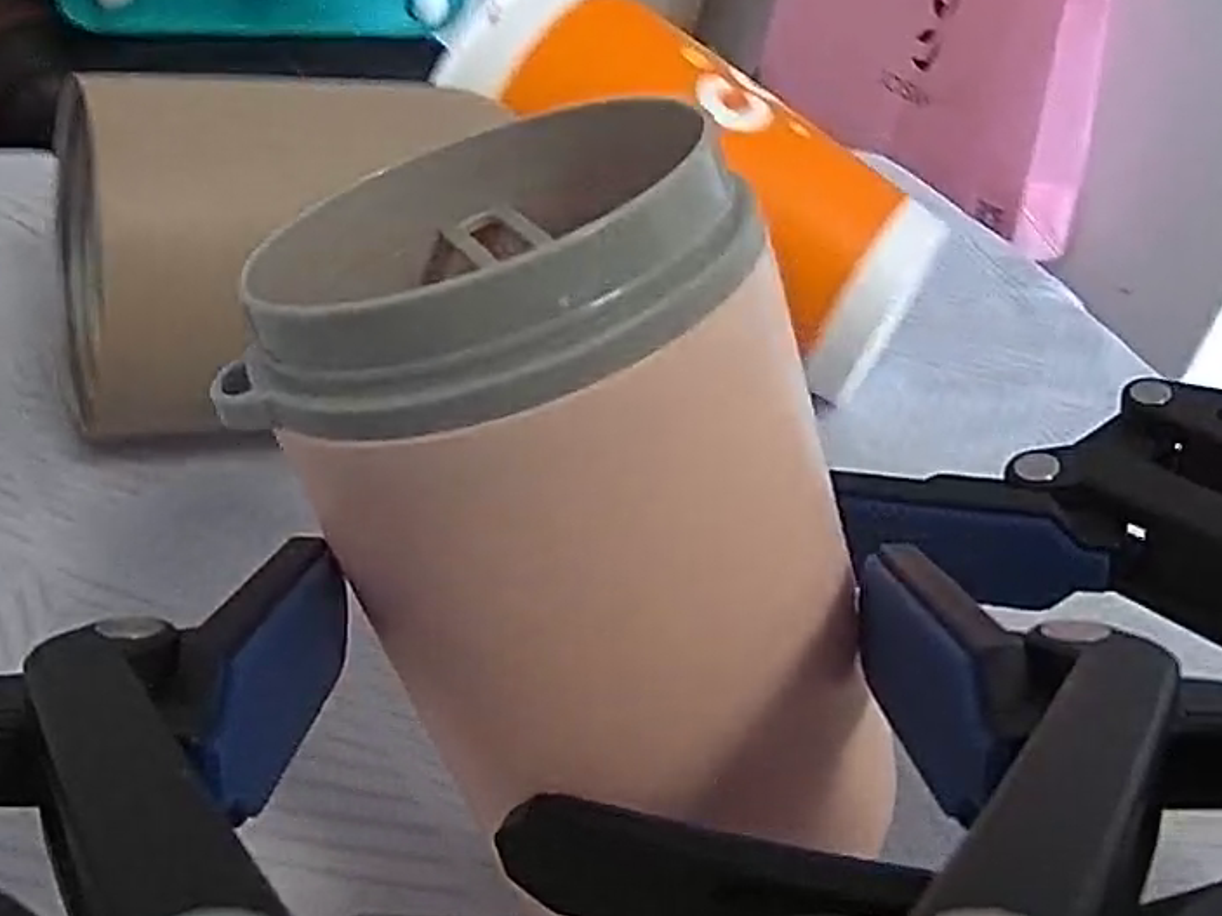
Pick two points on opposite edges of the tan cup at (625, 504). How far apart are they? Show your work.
Real span ≈ 5.3 cm
Edges: (346, 573), (820, 456)
Apparent span = sqrt((820 - 346)^2 + (573 - 456)^2) = 488 px
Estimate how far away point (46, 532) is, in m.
0.238
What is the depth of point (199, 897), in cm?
6.2
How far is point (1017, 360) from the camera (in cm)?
40.9
